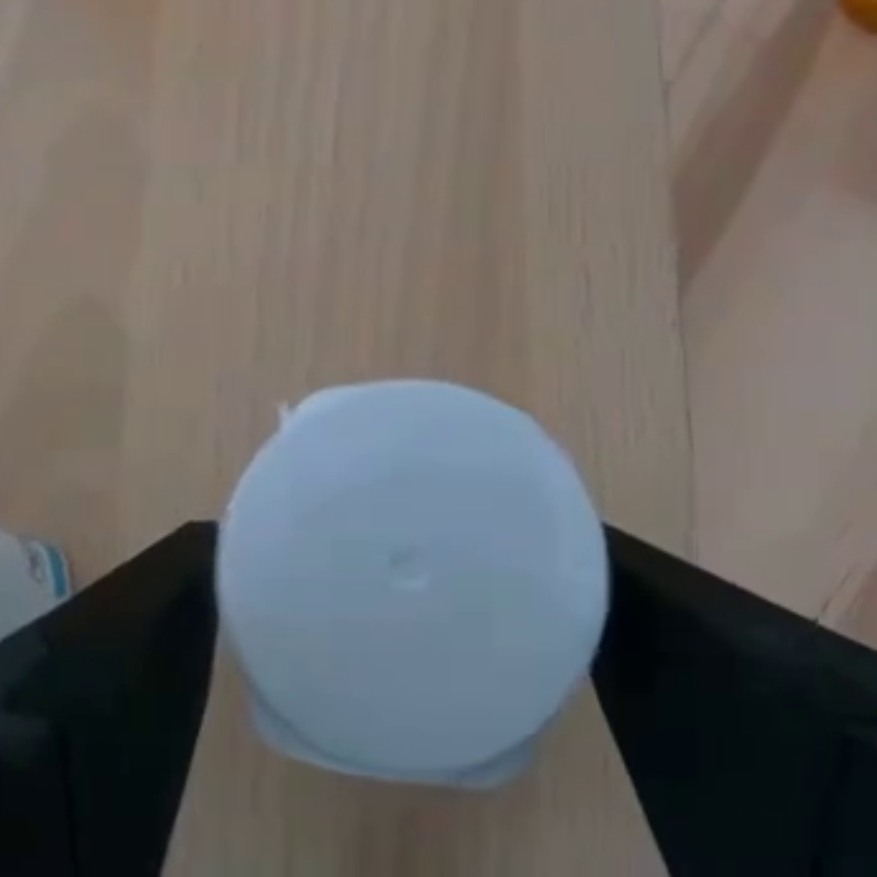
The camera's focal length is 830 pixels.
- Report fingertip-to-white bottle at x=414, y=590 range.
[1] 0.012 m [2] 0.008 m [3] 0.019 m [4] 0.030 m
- [4] 0.030 m
